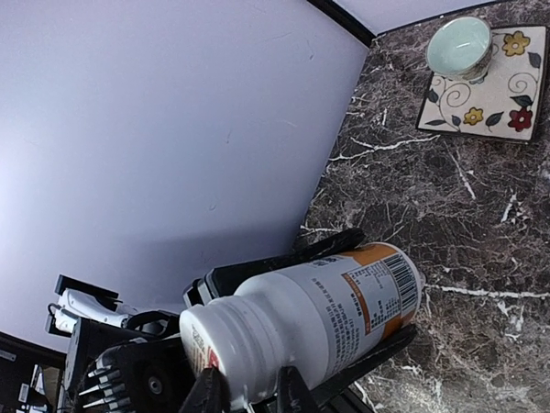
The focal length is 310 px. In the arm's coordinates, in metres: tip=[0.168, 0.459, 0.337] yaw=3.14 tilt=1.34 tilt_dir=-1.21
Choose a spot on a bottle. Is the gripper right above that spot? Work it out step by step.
Bottle: at (313, 316)
Where the gripper would land: (505, 375)
Error right in the picture ~ 0.019 m, ignoring height (the point only appears left of the landing spot because of the viewpoint)
Error up in the picture ~ 0.019 m
Picture right, in the arm's axes = (cos(yaw), sin(yaw)) = (cos(3.14), sin(3.14)) = (-1.000, 0.002)
Picture up, in the arm's axes = (-sin(yaw), cos(yaw)) = (-0.002, -1.000)
Move = error right * picture right + error up * picture up = 0.019 * (-1.000, 0.002) + 0.019 * (-0.002, -1.000) = (-0.019, -0.019) m
New position = tip + move = (0.168, 0.459) + (-0.019, -0.019) = (0.149, 0.440) m
Distance to move = sqrt((-0.019)**2 + (-0.019)**2) = 0.027 m
Lined up (within 0.02 m)? 0.027 >= 0.02, so no
